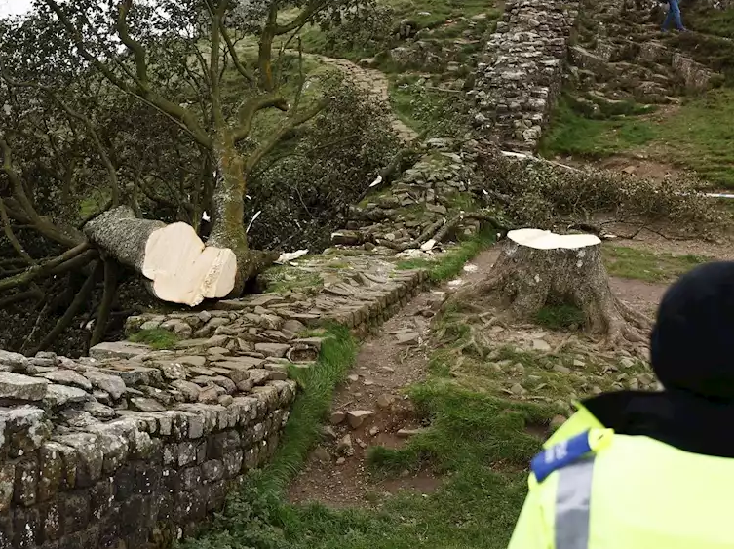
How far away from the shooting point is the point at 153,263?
10026 millimetres

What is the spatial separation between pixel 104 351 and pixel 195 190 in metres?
7.63

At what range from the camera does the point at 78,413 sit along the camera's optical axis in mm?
5239

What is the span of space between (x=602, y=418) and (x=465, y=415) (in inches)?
208

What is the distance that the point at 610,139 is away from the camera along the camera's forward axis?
1856cm

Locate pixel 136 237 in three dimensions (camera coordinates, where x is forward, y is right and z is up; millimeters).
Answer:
(10594, -2745, 442)

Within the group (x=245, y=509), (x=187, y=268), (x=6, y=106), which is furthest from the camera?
(x=6, y=106)

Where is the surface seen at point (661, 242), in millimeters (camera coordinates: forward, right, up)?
(14142, 4511, 506)

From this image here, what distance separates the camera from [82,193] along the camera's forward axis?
15368 millimetres

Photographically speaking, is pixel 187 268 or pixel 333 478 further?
pixel 187 268

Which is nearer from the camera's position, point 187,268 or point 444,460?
point 444,460

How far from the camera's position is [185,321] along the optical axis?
9.15 m

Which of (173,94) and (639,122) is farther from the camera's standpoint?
(639,122)

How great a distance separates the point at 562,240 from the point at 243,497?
4.47 m

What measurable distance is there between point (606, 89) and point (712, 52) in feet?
9.16

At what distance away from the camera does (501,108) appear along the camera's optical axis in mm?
18706

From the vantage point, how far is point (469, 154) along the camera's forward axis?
1658 centimetres

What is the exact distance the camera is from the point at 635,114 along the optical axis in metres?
19.9

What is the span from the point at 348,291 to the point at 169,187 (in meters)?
6.54

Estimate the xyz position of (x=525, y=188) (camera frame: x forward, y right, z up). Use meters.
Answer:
(15.20, 2.65, 1.44)

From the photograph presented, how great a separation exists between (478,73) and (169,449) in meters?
17.1

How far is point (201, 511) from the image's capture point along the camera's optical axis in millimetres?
6108

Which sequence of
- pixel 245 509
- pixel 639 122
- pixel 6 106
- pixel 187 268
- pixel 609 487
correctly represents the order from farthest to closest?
1. pixel 639 122
2. pixel 6 106
3. pixel 187 268
4. pixel 245 509
5. pixel 609 487
